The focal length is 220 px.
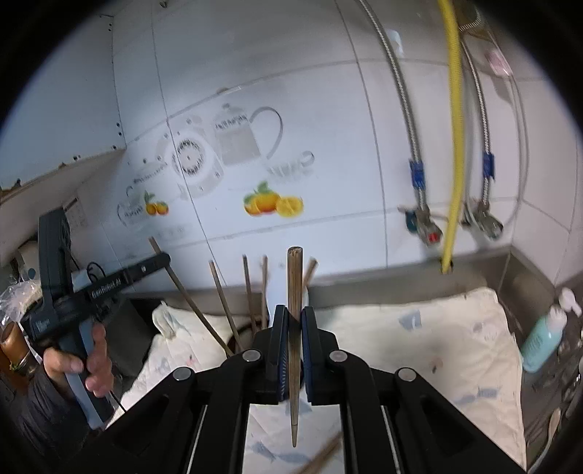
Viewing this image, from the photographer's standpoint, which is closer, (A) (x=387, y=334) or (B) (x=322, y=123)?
(B) (x=322, y=123)

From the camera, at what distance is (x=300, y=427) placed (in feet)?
0.864

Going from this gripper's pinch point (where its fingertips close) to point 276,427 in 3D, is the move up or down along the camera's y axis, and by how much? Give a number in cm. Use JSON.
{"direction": "down", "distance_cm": 23.8}

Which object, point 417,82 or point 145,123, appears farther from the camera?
point 145,123

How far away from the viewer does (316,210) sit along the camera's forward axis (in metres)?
0.359

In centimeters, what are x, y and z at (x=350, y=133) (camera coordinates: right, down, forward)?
(8.6, -17.5, 29.1)

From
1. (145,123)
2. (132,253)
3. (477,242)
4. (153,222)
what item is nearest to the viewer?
(145,123)

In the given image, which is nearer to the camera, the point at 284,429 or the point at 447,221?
the point at 284,429

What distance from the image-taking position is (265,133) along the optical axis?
306mm

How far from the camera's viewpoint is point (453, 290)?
0.368 meters

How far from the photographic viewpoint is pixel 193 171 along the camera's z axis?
347 mm

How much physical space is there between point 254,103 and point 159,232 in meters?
0.324

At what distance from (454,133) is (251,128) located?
0.303 m

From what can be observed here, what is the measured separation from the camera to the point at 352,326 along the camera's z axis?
39.8 cm

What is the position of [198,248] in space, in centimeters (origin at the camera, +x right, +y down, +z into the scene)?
(-19.1, -0.6, 42.6)

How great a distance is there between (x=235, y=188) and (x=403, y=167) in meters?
0.275

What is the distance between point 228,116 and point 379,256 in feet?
1.157

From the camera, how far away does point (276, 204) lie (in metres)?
0.362

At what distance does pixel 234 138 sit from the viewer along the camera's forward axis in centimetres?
31.4

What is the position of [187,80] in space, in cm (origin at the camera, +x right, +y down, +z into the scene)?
(-17.7, -29.0, 26.4)

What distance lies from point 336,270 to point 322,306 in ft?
0.250

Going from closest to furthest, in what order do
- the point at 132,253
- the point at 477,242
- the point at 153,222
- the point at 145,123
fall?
the point at 145,123, the point at 477,242, the point at 153,222, the point at 132,253

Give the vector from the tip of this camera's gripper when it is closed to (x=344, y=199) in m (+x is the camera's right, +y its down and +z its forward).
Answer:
(0.082, -0.119, 0.214)

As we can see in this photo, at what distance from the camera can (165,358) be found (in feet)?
1.422

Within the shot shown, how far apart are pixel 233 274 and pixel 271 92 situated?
345mm

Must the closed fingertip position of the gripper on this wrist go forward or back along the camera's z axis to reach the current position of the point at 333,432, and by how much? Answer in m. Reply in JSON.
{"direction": "forward", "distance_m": 0.116}

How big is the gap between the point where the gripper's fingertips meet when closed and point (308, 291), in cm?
28.3
